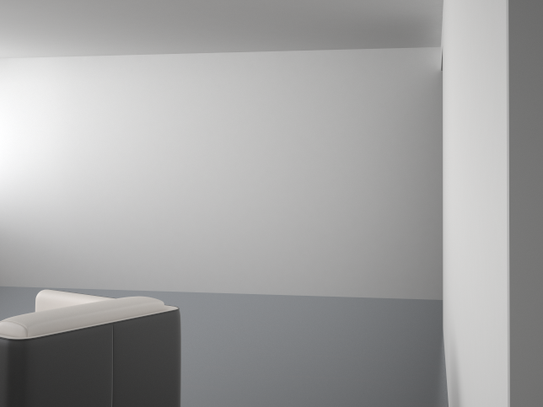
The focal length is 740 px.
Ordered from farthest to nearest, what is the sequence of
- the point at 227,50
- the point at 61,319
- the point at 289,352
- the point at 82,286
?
1. the point at 82,286
2. the point at 227,50
3. the point at 289,352
4. the point at 61,319

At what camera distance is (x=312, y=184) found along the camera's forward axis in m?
7.54

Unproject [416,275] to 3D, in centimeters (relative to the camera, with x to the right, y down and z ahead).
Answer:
(144, 71, 734)

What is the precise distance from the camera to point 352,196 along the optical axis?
24.5 ft

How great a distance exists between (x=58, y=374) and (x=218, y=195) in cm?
530

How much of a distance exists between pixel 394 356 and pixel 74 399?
112 inches

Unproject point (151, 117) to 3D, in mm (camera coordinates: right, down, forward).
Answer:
(-1270, -914, 7885)

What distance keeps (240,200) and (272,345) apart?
2609 millimetres

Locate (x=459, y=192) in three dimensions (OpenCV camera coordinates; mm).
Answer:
(583, -34, 2284)

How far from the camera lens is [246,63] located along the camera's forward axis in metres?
7.65

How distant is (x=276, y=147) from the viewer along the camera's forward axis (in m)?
7.61

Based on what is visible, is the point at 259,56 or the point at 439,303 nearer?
the point at 439,303

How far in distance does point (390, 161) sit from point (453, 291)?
4485mm

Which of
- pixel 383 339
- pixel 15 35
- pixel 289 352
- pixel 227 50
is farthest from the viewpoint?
pixel 227 50

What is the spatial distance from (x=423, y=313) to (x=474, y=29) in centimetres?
540

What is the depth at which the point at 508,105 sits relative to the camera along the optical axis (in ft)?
2.65

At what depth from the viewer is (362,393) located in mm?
4123

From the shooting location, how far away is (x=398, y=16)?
589 centimetres

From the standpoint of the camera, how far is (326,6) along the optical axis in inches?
220

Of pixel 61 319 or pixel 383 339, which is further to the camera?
pixel 383 339

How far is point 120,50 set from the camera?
302 inches

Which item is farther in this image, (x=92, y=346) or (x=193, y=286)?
(x=193, y=286)

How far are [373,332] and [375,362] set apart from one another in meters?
0.96
